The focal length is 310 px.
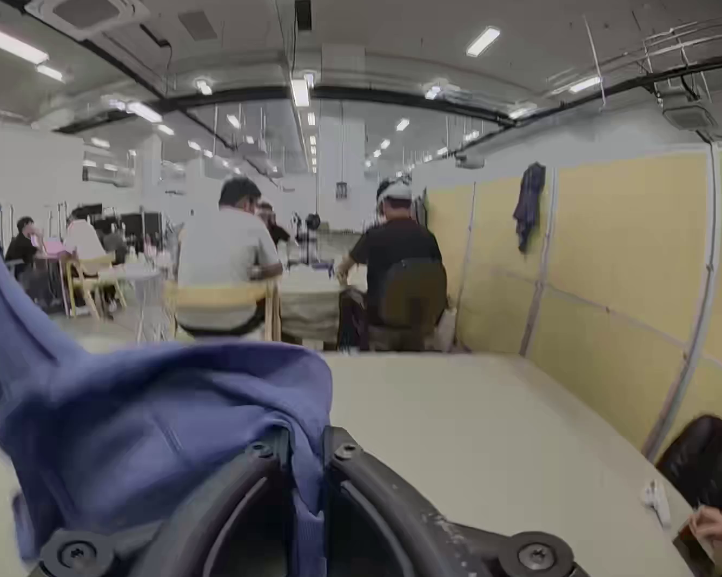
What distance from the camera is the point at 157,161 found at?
19.902 ft

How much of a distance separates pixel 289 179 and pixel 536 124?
6351mm

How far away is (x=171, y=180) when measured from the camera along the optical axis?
6.362 meters

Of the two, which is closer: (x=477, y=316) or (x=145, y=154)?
(x=477, y=316)

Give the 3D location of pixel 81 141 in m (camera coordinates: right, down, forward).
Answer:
(-5.900, -3.343, 4.215)

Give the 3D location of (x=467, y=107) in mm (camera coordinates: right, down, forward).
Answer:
(2492, -4009, 5892)

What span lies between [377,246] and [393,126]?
6.372m

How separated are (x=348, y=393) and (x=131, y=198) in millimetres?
7996

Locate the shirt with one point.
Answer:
(156, 422)

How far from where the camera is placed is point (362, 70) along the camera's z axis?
5846 millimetres

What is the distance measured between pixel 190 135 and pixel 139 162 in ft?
4.795

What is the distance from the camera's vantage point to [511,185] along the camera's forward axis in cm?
188.8

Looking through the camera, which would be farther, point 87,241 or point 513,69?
point 513,69

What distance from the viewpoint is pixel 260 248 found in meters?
1.396

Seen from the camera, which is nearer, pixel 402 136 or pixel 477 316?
pixel 477 316

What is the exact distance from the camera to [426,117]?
7.014 m

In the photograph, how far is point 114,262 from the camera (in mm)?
2917

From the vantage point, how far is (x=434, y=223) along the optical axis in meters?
3.230
